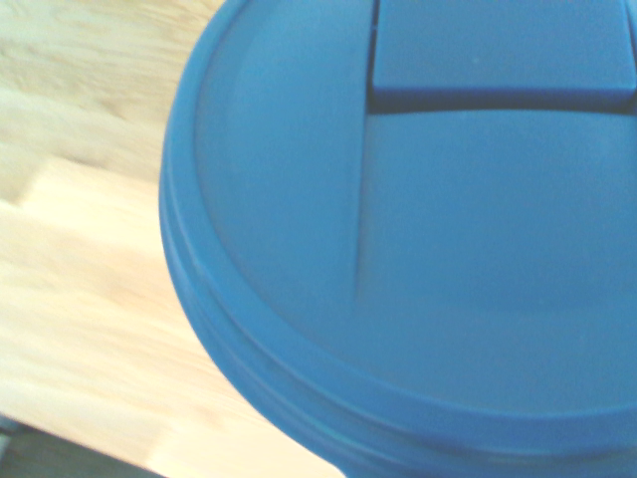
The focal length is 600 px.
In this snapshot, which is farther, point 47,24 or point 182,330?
point 47,24

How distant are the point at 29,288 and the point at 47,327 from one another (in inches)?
1.42

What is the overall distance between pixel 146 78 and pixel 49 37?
109 mm

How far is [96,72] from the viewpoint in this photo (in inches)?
21.06

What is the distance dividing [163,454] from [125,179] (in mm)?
216

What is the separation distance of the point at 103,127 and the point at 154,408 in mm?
239

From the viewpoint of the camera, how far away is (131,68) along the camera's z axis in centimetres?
53.3

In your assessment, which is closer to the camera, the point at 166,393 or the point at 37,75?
the point at 166,393

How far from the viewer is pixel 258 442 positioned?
1.352 feet

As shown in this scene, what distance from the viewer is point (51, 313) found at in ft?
1.490

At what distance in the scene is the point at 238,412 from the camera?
1.377ft

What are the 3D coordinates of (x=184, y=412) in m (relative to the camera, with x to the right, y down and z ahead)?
(-0.094, 0.125, 0.421)

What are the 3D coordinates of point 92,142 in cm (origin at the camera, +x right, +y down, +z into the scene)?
(-19.0, -7.6, 50.8)

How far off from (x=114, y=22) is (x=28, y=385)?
1.063 ft

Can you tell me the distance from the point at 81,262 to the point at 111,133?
114 millimetres

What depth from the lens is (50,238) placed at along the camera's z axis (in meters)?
0.478

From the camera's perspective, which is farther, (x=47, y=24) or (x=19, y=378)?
(x=47, y=24)

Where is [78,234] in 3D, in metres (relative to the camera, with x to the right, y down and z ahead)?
(-0.190, 0.001, 0.478)

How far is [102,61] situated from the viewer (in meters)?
0.539

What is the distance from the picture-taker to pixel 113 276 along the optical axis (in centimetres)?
46.2

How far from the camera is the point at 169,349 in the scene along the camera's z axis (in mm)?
438
